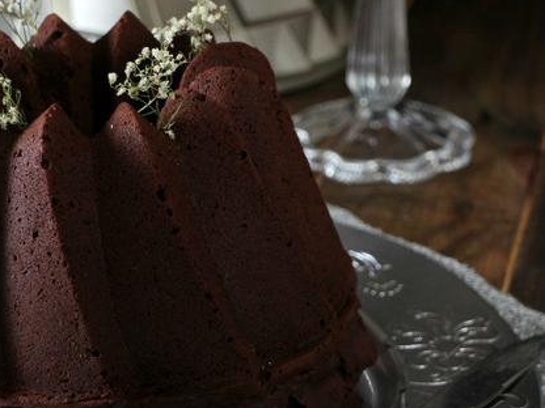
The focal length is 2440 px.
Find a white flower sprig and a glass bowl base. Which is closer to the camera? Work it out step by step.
White flower sprig: pixel (165, 55), depth ≈ 87.0 cm
Glass bowl base: pixel (383, 141), depth ≈ 119.5 cm
Depths: 87.0 < 119.5
Closer: white flower sprig
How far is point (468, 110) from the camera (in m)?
1.24
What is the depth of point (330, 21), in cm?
126.1
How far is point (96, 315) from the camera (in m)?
0.85
